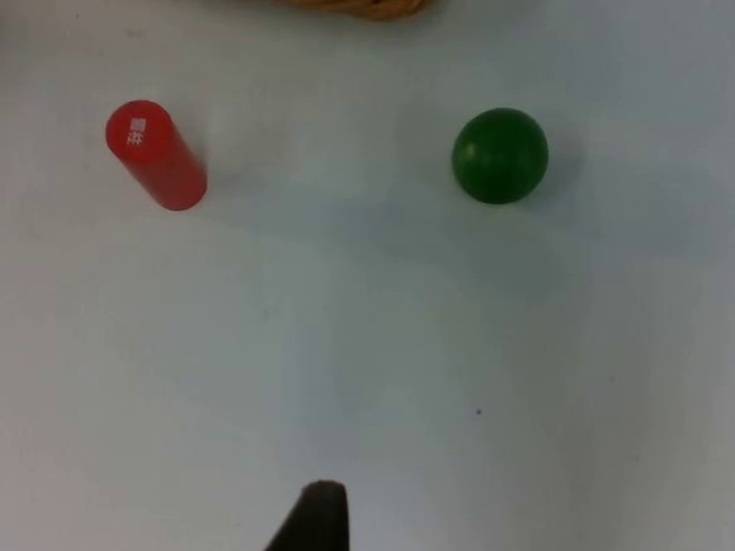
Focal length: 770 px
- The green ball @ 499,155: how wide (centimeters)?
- Around 4.5 centimeters
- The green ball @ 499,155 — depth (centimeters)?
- Around 35.0 centimeters
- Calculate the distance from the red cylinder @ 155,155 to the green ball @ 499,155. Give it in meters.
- Around 0.151 meters
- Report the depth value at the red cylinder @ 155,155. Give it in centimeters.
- Around 33.3 centimeters
